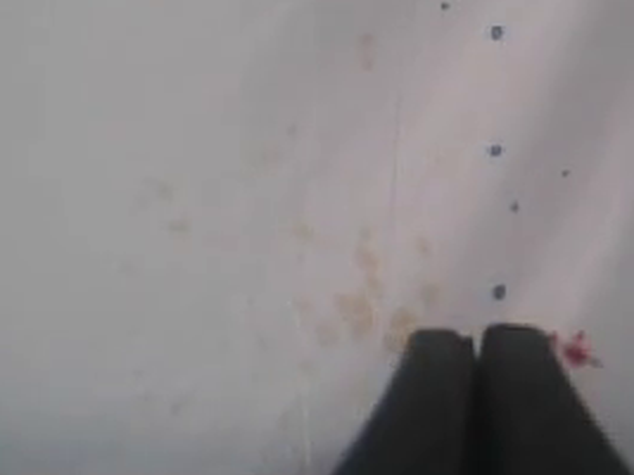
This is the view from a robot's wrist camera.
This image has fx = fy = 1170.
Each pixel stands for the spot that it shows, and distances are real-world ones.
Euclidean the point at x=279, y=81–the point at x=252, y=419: 254 mm.
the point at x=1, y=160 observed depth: 796 mm.
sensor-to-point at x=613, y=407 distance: 841 mm.
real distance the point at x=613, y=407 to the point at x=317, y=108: 306 mm.
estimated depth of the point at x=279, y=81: 759 mm.
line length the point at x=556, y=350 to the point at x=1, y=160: 397 mm.
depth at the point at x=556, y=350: 828 mm.
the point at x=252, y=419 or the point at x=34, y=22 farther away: The point at x=252, y=419.
